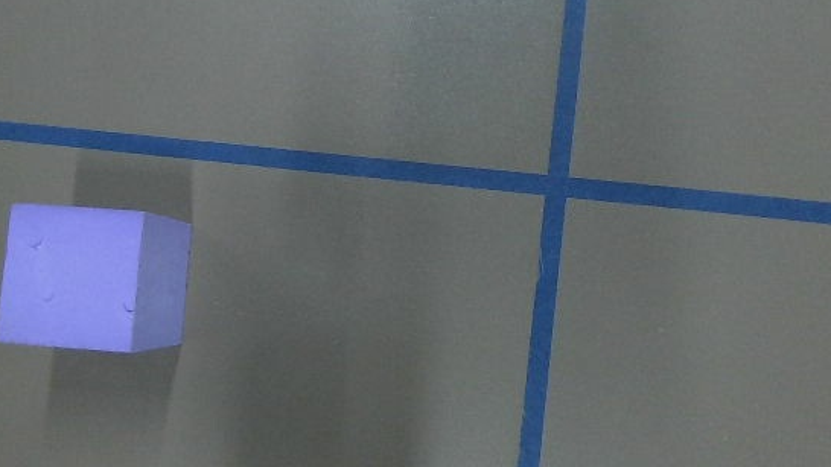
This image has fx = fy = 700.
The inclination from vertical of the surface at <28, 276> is 88 degrees.
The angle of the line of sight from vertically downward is 5 degrees.
